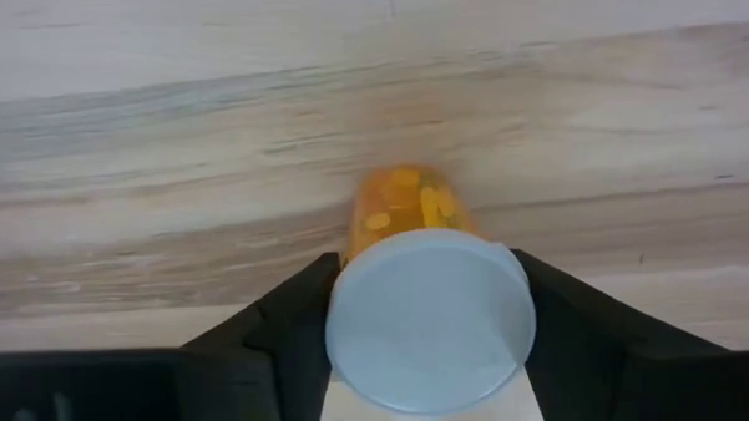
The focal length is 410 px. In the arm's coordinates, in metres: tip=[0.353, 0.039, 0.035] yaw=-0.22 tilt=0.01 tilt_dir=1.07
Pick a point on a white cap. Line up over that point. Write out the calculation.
White cap: at (430, 321)
Where the gripper would land: (420, 271)
Offset right in the image ≈ 0.000 m
Offset up in the image ≈ 0.005 m, after correcting for the viewing angle (in raw pixels, the point is below the landing spot)
Image right, in the arm's axes = (cos(yaw), sin(yaw)) = (cos(-0.22), sin(-0.22)) = (0.976, -0.218)
Image up, in the arm's axes = (-sin(yaw), cos(yaw)) = (0.218, 0.976)
Move = offset right * image right + offset up * image up = 0.000 * (0.976, -0.218) + 0.005 * (0.218, 0.976) = (0.001, 0.005) m
New position = tip + move = (0.353, 0.039) + (0.001, 0.005) = (0.354, 0.044) m
Length of the move = sqrt(0.001^2 + 0.005^2) = 0.005 m
Lined up before the move (within 0.02 m)? 0.005 < 0.02, so yes
